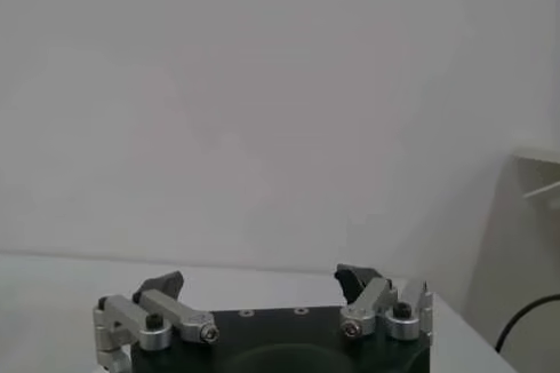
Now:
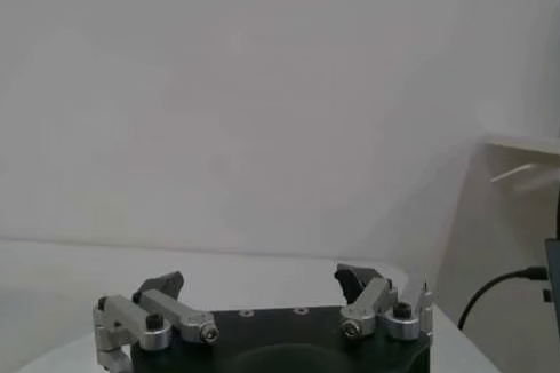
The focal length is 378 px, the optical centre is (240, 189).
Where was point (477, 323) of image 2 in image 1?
[513, 347]
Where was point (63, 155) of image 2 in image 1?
[83, 172]
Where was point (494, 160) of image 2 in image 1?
[526, 175]
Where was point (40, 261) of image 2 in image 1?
[60, 280]
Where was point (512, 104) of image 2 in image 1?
[546, 117]
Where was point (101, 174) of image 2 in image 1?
[121, 191]
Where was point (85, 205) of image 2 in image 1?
[105, 223]
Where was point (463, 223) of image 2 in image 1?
[496, 241]
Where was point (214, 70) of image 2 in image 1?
[236, 86]
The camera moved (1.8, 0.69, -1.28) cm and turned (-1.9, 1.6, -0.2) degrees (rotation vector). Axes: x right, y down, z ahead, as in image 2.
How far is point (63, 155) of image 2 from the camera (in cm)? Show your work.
In image 1: (83, 172)
Lens distortion: small
Without the rotation = (83, 172) rotated by (1.9, -1.6, 0.2) degrees = (70, 159)
Shift in x = 70 - 63 = 7 px, too small to triangulate
Depth: about 58.5 cm
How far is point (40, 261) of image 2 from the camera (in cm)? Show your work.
In image 1: (60, 280)
Lens distortion: small
Without the rotation = (60, 280) rotated by (1.9, -1.6, 0.2) degrees = (48, 267)
Shift in x = 48 - 40 = 8 px, too small to triangulate
Depth: about 54.2 cm
